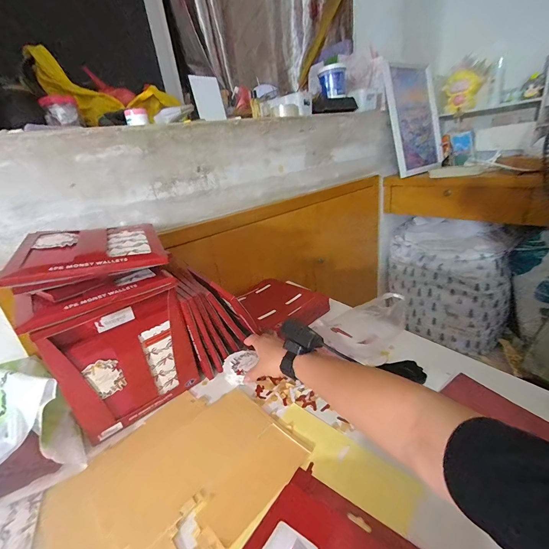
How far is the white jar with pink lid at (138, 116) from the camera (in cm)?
77.9
